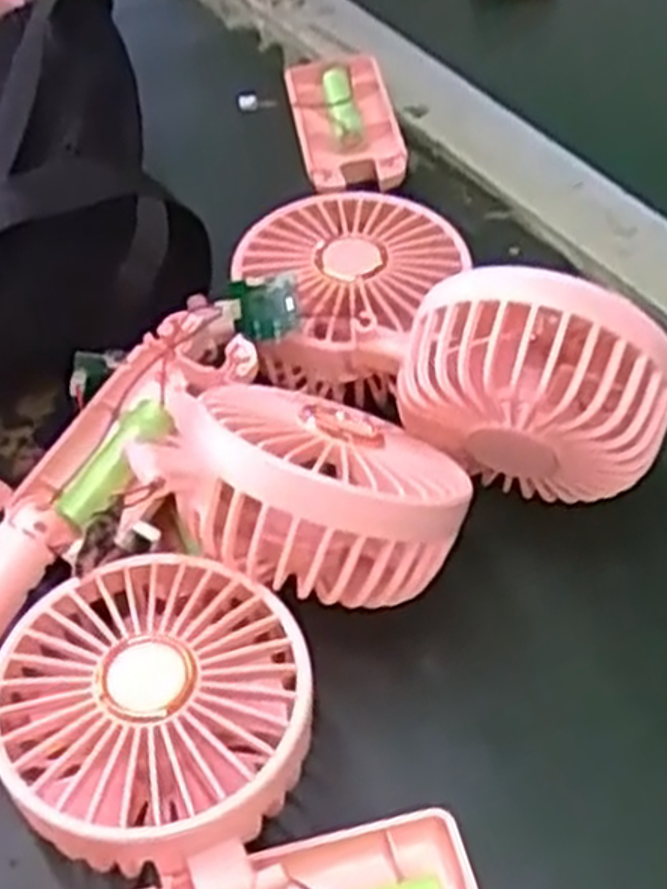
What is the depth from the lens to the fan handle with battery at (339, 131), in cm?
53.3
